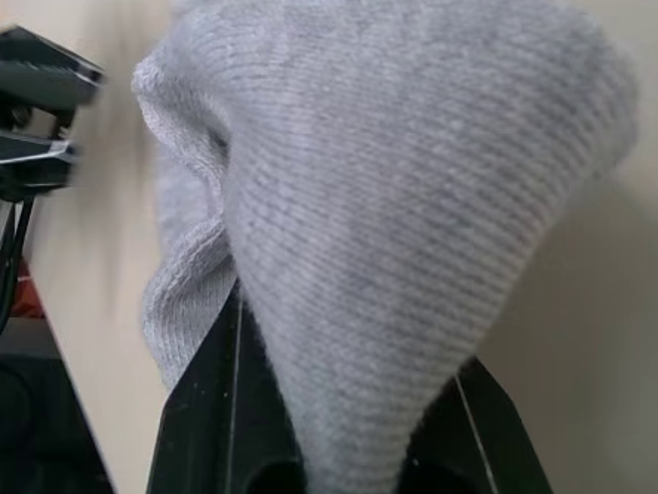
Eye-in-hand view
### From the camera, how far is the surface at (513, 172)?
~2.2 in

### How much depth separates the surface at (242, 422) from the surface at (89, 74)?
~4.2 in

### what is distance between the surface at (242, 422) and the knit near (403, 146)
~1.2 in

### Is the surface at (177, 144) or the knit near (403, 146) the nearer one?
the knit near (403, 146)

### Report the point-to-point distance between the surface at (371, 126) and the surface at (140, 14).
~9.7 in

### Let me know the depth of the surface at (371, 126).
~2.2 in

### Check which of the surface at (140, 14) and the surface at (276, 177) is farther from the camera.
the surface at (140, 14)

